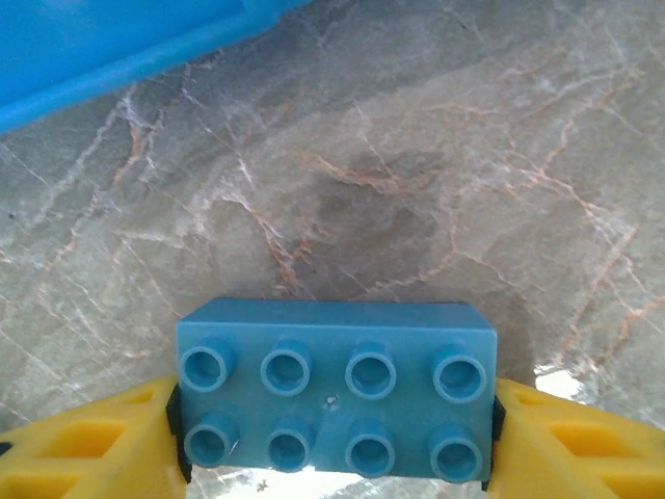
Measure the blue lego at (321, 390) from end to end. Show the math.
Physical size: about 6.3 cm
Edges: (180, 387), (493, 394)
Size in the image = sqrt((493 - 180)^2 + (394 - 387)^2) = 313 px
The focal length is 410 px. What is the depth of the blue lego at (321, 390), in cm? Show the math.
Distance = focal length * physical size / size in the image = 410 * 6.3 / 313 = 8.3 cm
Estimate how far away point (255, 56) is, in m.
0.093
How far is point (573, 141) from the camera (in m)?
0.089
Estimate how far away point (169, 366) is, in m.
0.104
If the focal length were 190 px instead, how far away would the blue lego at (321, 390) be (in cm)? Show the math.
Distance = focal length * physical size / size in the image = 190 * 6.3 / 313 = 3.8 cm
